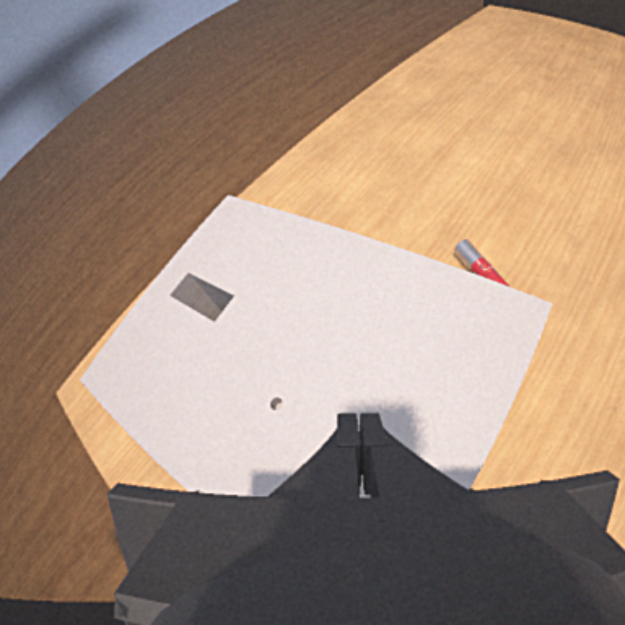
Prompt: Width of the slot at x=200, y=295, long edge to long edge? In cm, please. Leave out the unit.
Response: 1.9

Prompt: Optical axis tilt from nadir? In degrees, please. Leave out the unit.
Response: 36

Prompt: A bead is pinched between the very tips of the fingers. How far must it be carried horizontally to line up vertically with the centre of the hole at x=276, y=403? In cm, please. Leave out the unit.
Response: 5.3

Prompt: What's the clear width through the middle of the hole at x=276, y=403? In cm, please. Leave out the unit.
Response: 0.6

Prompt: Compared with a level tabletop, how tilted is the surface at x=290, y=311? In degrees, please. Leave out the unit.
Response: 0

